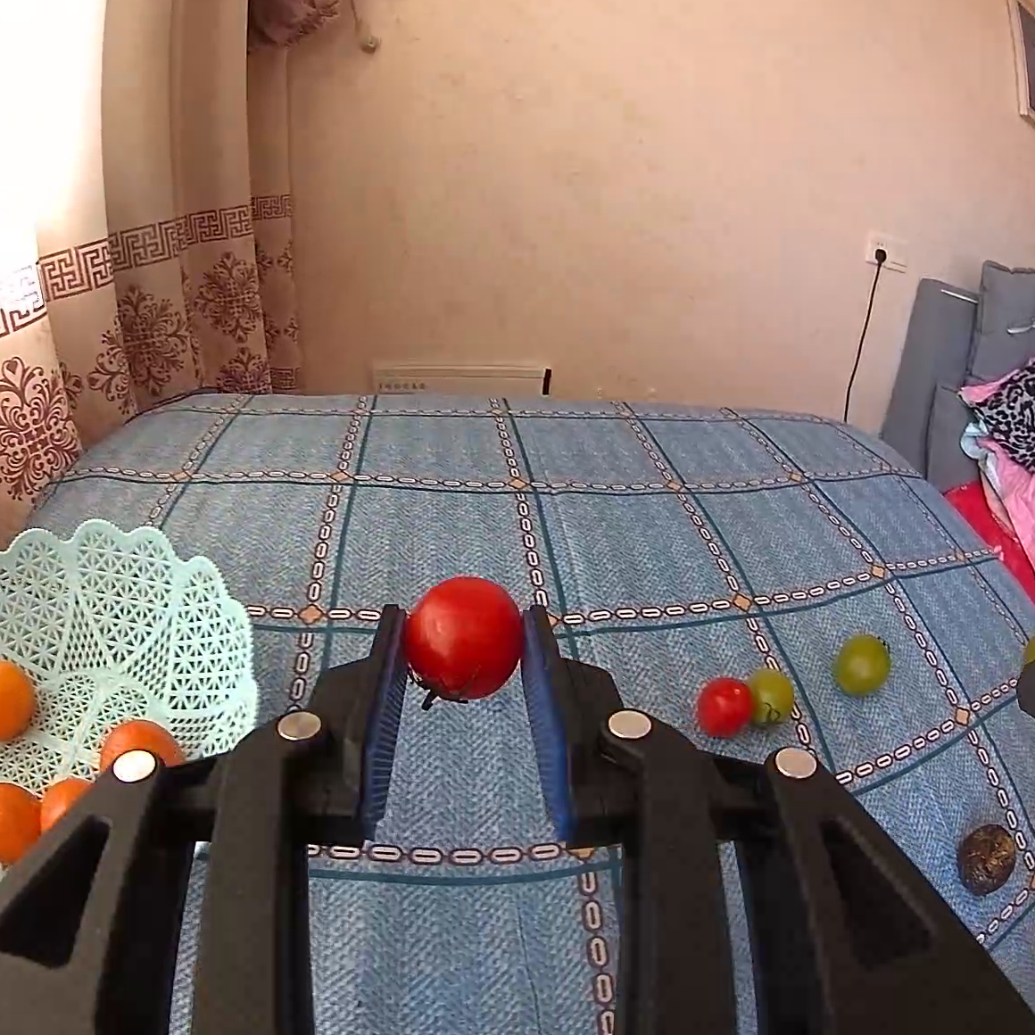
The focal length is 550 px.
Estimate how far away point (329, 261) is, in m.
1.127
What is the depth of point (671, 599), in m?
0.308
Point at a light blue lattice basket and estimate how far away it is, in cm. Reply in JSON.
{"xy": [116, 627], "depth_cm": 24.4}
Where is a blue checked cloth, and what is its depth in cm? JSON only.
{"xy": [686, 547], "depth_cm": 34.3}
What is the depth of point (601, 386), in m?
1.308
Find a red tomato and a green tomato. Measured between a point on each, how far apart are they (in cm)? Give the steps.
Red tomato: at (463, 640), depth ≈ 10.9 cm
Green tomato: at (770, 688), depth ≈ 22.6 cm
Difference across the image ≈ 16.6 cm
Depth difference = 22.6 − 10.9 = 11.7 cm
Straight-line distance = √(difference across the image² + depth difference²) = √(16.6² + 11.7²) = 20.3 cm
